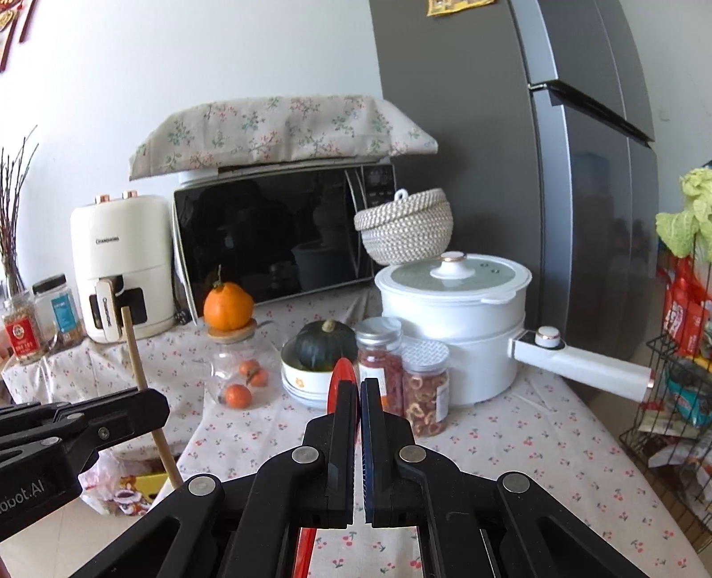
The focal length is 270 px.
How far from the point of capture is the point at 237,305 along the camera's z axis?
1.569ft

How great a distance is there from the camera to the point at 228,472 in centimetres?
36.1

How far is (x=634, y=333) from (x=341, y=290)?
108.5 centimetres

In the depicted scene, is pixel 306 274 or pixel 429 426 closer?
pixel 429 426

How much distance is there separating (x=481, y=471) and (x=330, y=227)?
517 mm

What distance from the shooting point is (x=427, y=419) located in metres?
0.399

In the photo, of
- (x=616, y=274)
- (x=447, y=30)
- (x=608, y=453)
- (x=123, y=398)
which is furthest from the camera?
(x=616, y=274)

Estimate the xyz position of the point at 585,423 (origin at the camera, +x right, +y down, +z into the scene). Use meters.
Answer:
(0.322, 0.175, 0.359)

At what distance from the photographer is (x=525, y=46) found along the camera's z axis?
1.457ft

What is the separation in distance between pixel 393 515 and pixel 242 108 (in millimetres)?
623

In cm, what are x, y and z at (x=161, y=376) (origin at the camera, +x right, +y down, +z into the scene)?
(-40.9, 16.2, 58.6)

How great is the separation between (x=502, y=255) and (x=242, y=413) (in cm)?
61.4

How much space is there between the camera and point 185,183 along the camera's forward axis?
507 millimetres

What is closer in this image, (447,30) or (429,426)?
(429,426)

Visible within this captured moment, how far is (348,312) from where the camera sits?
0.753 m

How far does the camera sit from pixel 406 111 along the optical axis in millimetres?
848

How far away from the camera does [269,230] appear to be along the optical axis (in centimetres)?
60.1

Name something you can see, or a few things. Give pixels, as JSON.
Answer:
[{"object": "red spoon", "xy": [343, 371]}]
